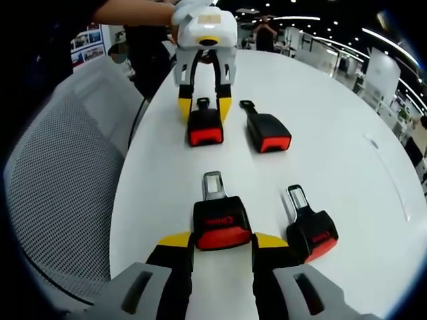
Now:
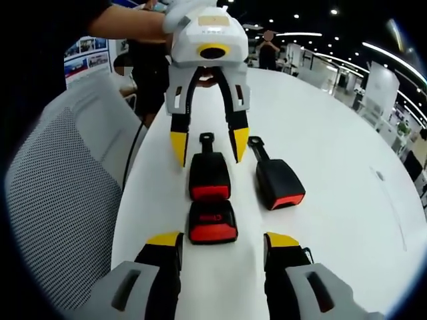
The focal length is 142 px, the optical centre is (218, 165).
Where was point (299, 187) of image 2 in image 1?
[285, 132]
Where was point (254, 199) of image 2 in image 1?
[245, 145]
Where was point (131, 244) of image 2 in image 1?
[134, 189]
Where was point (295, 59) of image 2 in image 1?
[293, 42]
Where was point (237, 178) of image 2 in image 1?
[230, 130]
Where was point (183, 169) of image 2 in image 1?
[182, 126]
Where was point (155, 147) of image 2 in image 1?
[157, 113]
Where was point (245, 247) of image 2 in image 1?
[237, 183]
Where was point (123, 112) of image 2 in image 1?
[128, 89]
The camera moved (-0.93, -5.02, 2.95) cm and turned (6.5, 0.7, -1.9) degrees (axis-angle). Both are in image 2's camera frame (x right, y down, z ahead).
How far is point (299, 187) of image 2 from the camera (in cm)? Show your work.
Match in image 1: (285, 132)
Lens distortion: too large to triangulate
Depth ≈ 15.6 cm
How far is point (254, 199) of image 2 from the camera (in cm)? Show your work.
Match in image 1: (245, 145)
Lens distortion: small
With the camera's turn undone = (245, 145) rotated by (-6.5, -0.7, 1.9) degrees = (243, 162)
Shift in y = 162 − 199 = -37 px
Pixels from centre = 162 − 165 = -3 px
Depth = (focal length × move down − pixels from centre × move ahead) / shift = (142 × (-5.02) − (-3) × 2.95) / (-37) = (-712.84 − (-8.85)) / (-37) = -703.99 / (-37) = 19.0 cm
